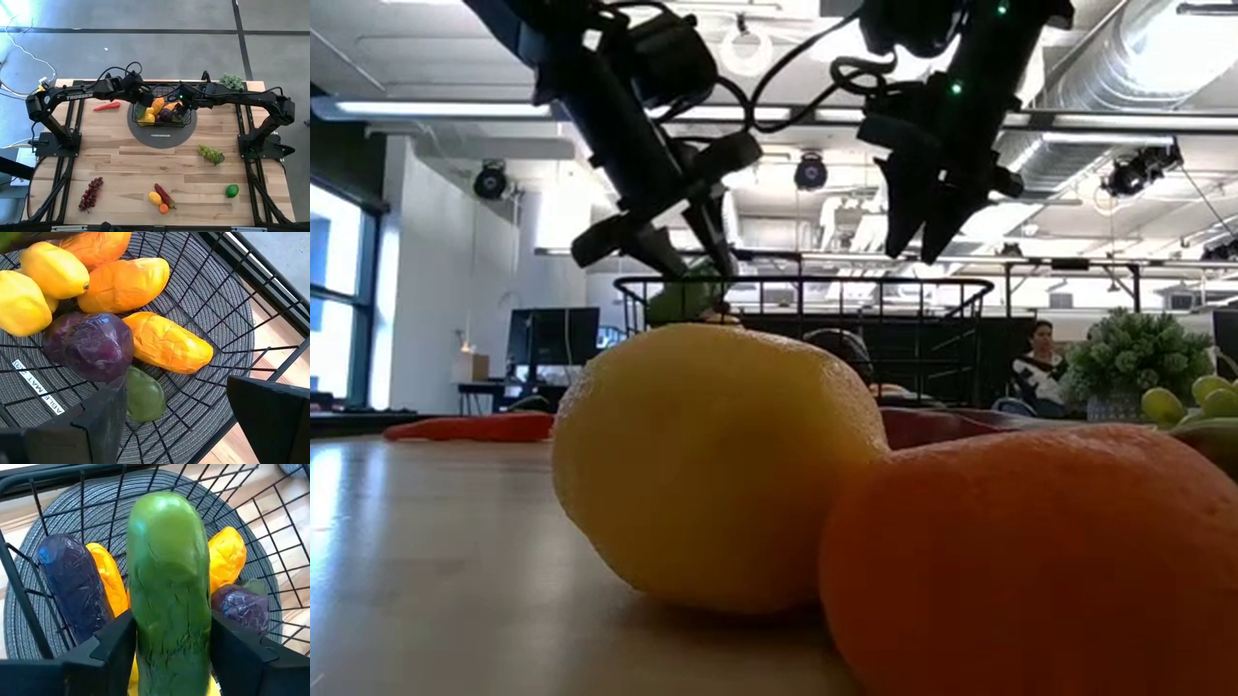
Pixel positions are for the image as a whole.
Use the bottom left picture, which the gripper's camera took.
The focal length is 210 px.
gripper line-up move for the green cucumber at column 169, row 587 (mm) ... left by 4 and up by 25
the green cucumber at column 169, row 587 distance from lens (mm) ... 84
